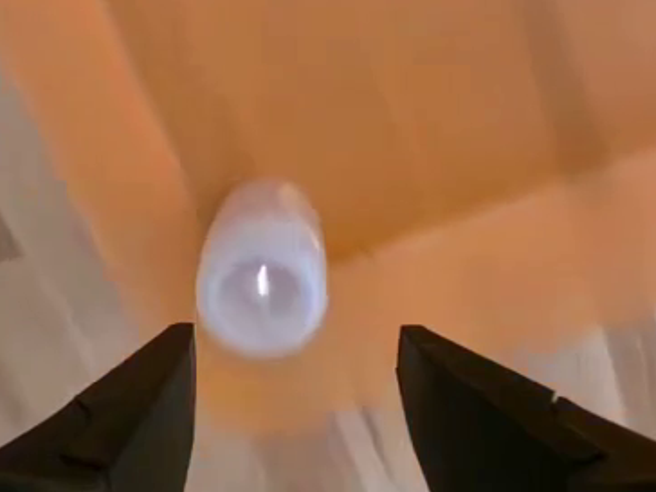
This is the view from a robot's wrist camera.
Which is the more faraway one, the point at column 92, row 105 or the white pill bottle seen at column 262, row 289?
the point at column 92, row 105

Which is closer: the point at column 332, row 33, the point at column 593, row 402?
the point at column 332, row 33

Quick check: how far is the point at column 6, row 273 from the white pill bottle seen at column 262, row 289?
approximately 0.11 meters

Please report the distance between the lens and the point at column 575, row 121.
approximately 0.19 meters

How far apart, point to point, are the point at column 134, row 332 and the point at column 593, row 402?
approximately 0.17 meters

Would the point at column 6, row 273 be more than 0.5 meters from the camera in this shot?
nope

